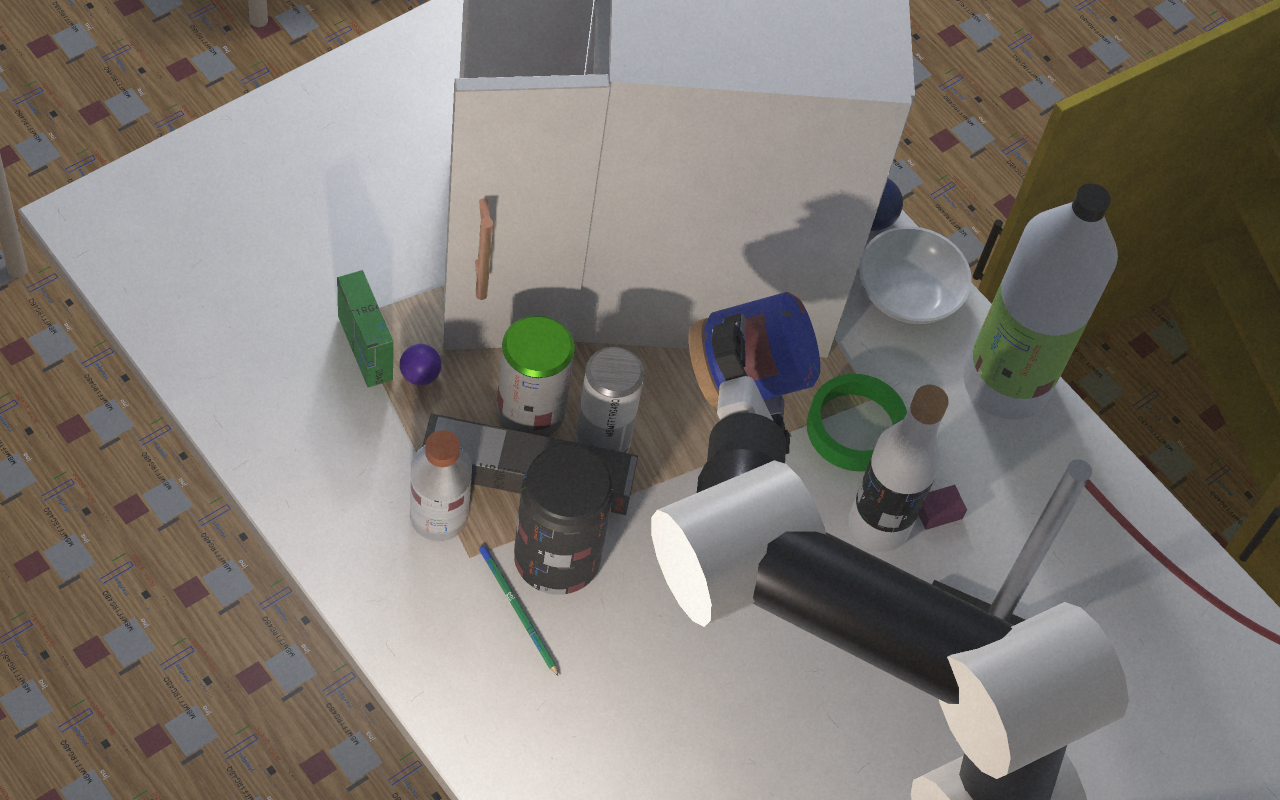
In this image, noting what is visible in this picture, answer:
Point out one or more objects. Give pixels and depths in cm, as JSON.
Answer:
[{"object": "ball", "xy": [420, 364], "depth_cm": 211.5}]

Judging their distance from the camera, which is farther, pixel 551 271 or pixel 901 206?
pixel 901 206

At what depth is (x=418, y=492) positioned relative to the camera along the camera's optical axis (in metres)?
2.00

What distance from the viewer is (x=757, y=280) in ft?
6.87

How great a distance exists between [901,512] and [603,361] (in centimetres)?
30.4

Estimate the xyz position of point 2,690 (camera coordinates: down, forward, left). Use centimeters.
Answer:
(37.7, 291.8, 82.8)

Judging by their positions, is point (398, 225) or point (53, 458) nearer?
point (398, 225)

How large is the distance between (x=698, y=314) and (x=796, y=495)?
432 mm

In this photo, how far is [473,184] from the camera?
76.22 inches

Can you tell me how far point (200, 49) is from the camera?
347.8 centimetres

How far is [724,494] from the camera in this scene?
1749mm

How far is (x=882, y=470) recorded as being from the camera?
2.00 metres

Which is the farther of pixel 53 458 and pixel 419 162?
pixel 53 458

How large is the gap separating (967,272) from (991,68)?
145.9cm

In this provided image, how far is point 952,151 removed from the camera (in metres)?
3.53

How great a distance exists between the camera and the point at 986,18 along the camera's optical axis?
3674 millimetres

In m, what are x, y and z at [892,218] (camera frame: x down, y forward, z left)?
(-0.183, 2.263, -0.254)

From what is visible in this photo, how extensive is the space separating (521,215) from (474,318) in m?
0.17
